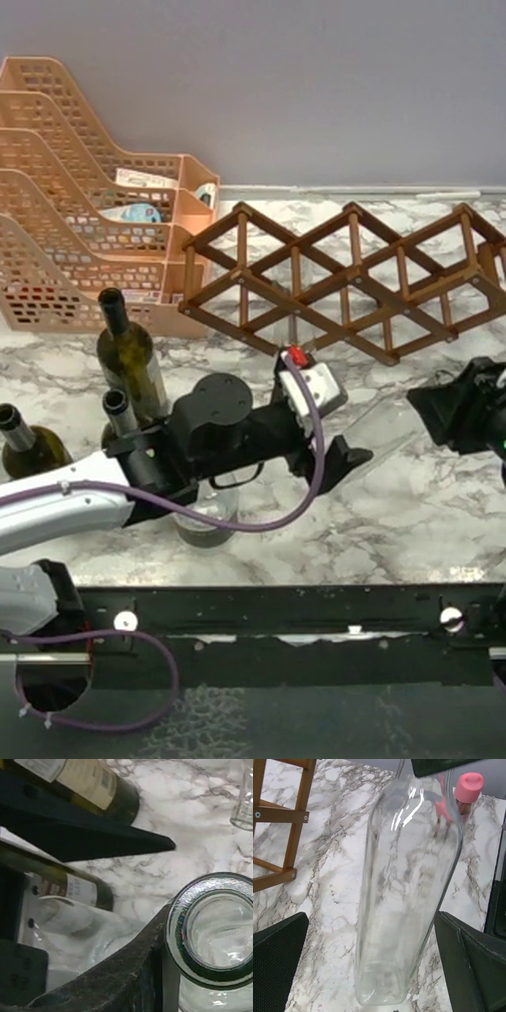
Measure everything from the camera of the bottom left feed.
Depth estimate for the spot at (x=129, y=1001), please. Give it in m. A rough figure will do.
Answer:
It's roughly 0.08 m from the lens.
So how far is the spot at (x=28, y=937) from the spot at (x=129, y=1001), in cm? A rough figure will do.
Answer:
About 20 cm, straight-line.
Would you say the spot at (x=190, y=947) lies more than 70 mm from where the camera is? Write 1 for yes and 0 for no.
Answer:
1
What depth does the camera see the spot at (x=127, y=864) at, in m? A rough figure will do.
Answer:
0.56 m or so.
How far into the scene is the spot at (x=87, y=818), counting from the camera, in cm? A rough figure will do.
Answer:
Roughly 24 cm.
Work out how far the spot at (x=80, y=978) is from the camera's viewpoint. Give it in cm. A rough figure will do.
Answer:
It's 9 cm away.
